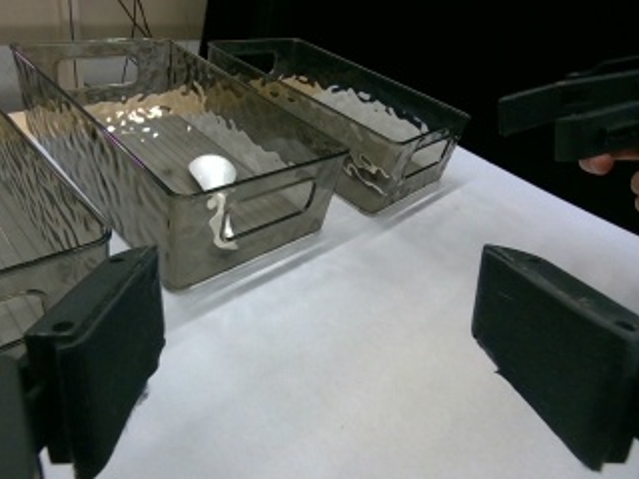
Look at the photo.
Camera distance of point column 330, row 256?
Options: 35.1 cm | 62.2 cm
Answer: 35.1 cm
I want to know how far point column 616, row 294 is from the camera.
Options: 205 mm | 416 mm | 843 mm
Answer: 416 mm
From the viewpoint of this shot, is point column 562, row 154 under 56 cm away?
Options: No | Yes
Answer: Yes
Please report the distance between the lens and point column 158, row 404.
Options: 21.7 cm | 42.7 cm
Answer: 21.7 cm
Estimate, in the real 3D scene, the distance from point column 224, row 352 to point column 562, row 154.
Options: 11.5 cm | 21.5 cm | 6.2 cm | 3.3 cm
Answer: 21.5 cm
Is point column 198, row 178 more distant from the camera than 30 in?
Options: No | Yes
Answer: No
